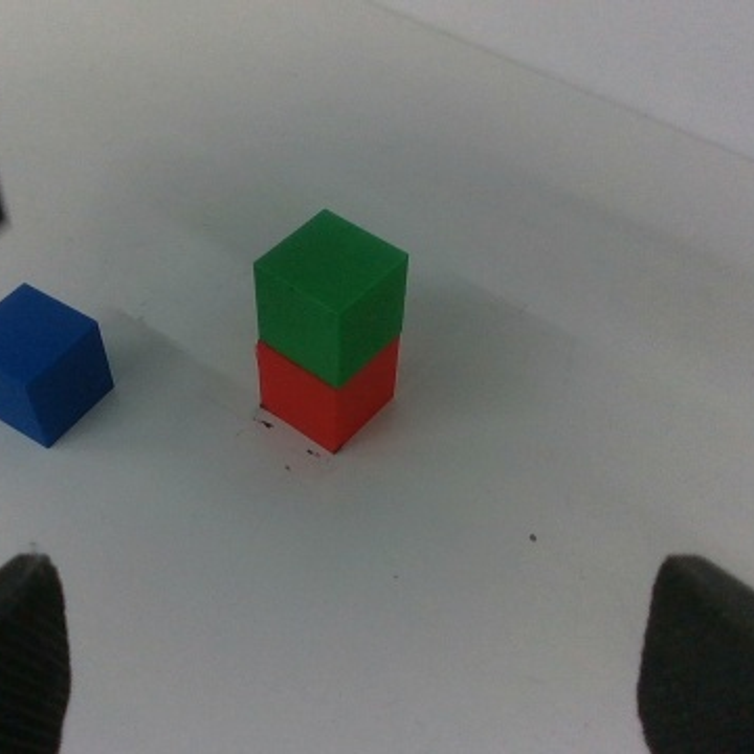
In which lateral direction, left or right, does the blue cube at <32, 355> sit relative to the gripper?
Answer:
left
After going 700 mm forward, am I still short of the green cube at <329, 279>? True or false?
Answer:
false
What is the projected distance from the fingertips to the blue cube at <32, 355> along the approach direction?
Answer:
around 323 mm
